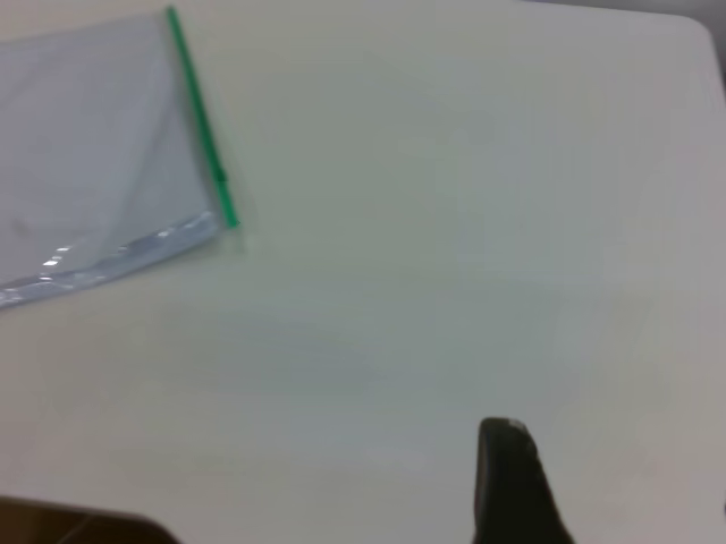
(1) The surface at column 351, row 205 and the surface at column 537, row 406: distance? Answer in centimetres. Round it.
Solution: Approximately 22 centimetres
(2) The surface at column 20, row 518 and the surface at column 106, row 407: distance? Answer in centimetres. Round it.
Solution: Approximately 9 centimetres
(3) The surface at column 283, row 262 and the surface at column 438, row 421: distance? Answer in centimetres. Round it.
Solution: Approximately 18 centimetres
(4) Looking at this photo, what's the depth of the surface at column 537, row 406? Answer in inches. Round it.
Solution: Approximately 20 inches
